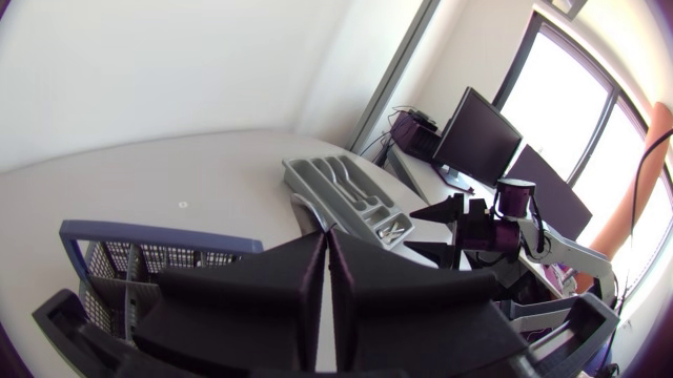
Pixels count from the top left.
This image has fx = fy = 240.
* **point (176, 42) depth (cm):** 44.8
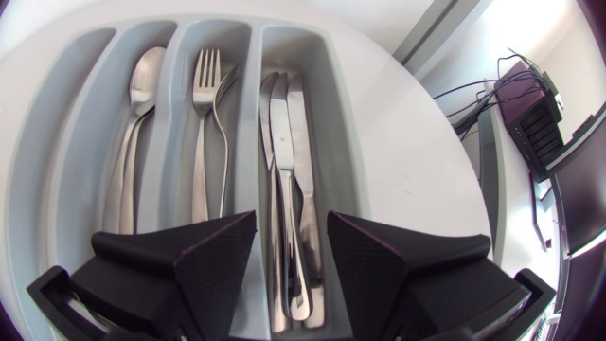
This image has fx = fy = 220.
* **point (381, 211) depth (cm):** 18.1
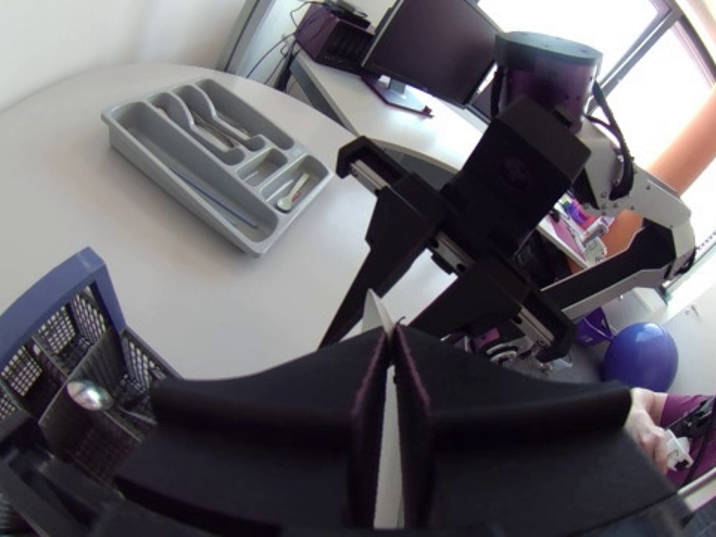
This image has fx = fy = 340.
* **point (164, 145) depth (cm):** 46.5
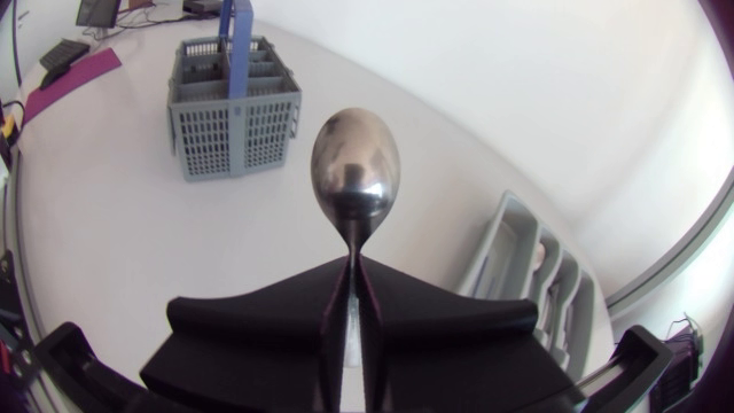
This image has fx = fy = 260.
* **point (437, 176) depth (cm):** 45.8
